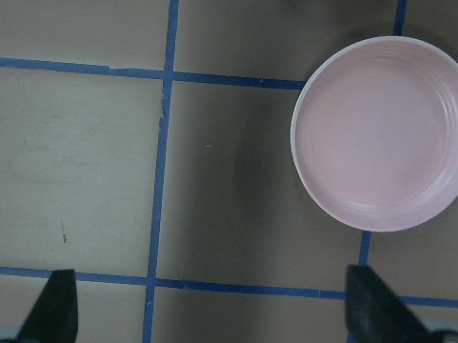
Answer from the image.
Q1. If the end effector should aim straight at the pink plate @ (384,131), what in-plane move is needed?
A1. 21.7 cm right; 0.7 cm up

